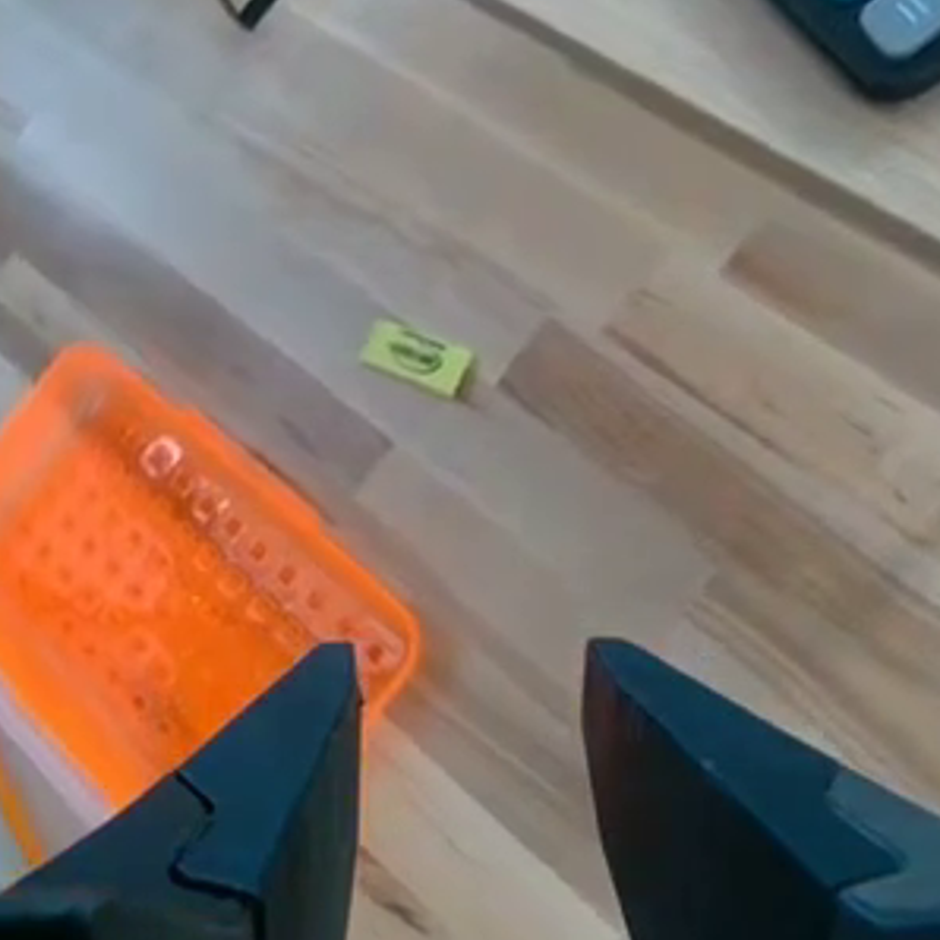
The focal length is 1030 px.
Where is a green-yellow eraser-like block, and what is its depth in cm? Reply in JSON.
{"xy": [414, 358], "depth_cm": 44.9}
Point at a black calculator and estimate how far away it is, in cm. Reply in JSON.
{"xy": [906, 4], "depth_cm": 25.1}
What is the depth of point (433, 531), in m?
0.43
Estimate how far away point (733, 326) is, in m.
0.42
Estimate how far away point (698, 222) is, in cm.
43.1
